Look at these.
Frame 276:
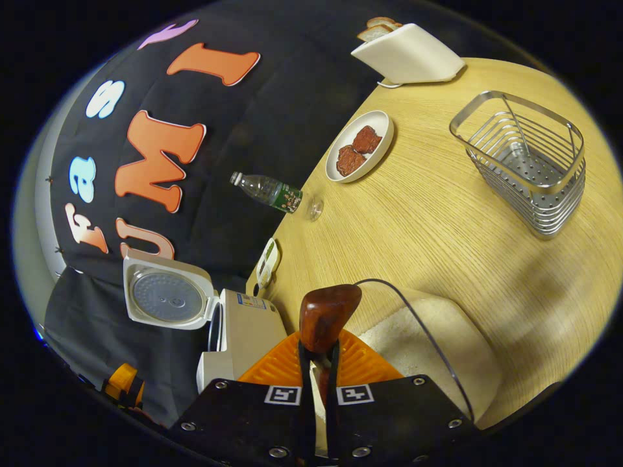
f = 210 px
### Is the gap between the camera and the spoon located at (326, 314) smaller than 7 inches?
Yep.

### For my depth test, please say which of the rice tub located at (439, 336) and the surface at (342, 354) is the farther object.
The rice tub located at (439, 336).

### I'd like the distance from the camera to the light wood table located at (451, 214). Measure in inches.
7.8 inches.

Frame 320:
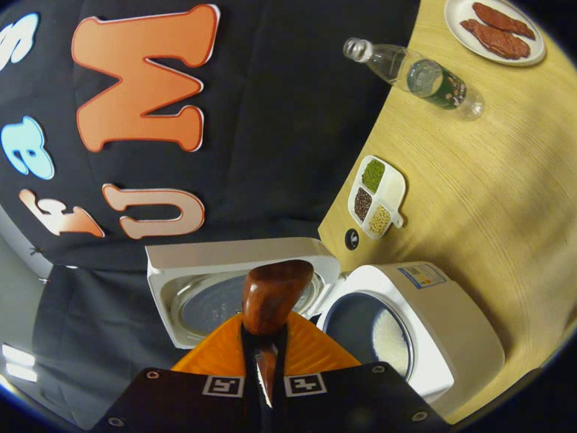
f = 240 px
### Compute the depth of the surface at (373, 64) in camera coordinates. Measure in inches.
7.7 inches.

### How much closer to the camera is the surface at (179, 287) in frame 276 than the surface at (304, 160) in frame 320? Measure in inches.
7.6 inches.

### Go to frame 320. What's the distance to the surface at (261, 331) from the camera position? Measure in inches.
4.2 inches.

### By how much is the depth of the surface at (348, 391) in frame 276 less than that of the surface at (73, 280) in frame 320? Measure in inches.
26.8 inches.

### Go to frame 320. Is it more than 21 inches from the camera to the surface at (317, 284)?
Nope.

